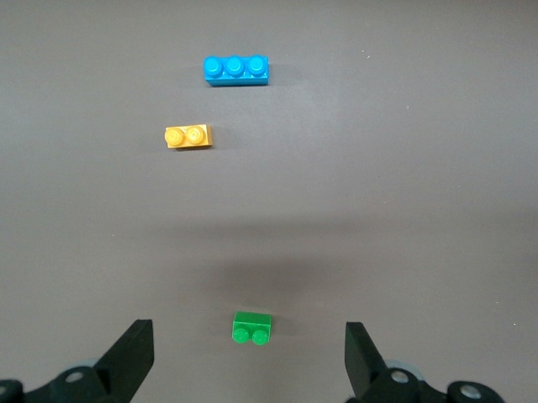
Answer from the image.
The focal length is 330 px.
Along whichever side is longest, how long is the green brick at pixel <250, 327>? 6.2 cm
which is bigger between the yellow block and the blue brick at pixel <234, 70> the blue brick
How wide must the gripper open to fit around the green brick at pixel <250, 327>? 4.3 cm
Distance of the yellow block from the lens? 49.8 cm
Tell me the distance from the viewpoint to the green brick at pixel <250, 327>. 54.1 cm
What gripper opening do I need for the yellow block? 3.2 cm
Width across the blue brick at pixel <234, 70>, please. 4.6 cm
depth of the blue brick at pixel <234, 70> 47.2 cm
